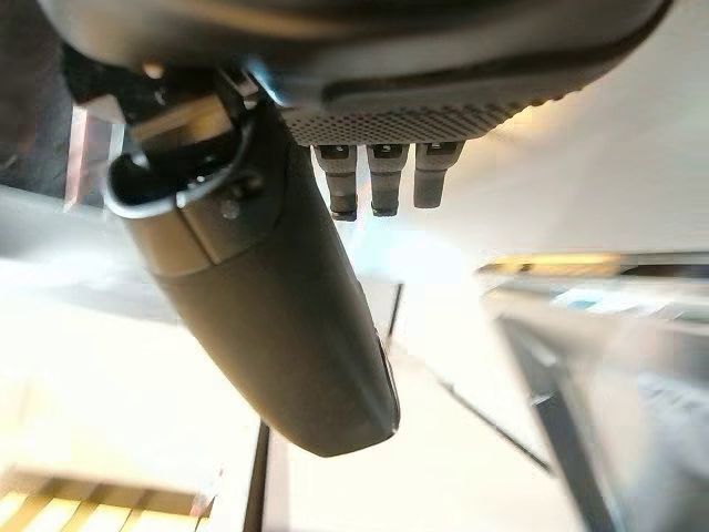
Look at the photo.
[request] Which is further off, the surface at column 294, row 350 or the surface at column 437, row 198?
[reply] the surface at column 437, row 198
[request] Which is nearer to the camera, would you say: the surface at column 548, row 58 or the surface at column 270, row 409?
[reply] the surface at column 548, row 58
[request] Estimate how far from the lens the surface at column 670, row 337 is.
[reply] ~9.7 inches
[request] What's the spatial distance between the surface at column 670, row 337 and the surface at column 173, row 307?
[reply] ~13.0 inches
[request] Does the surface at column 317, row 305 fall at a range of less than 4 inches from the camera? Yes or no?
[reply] yes
